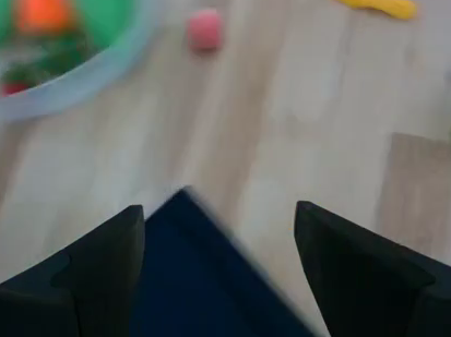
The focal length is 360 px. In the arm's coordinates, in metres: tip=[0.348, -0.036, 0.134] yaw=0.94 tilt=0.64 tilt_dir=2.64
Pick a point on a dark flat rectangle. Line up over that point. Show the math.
Dark flat rectangle: at (203, 274)
Where the gripper would land: (218, 242)
Offset right in the image ≈ -0.011 m
Offset up in the image ≈ -0.020 m
Image right, in the arm's axes = (cos(yaw), sin(yaw)) = (cos(0.94), sin(0.94)) = (0.590, 0.808)
Image up, in the arm's axes = (-sin(yaw), cos(yaw)) = (-0.808, 0.590)
Move = offset right * image right + offset up * image up = -0.011 * (0.590, 0.808) + (-0.020) * (-0.808, 0.590) = (0.010, -0.021) m
Goal = tip + move = (0.348, -0.036) + (0.010, -0.021) = (0.358, -0.057) m
Distance to move = sqrt(0.010^2 + (-0.021)^2) = 0.023 m
Lined up before the move (within 0.02 m)? 0.023 >= 0.02, so no
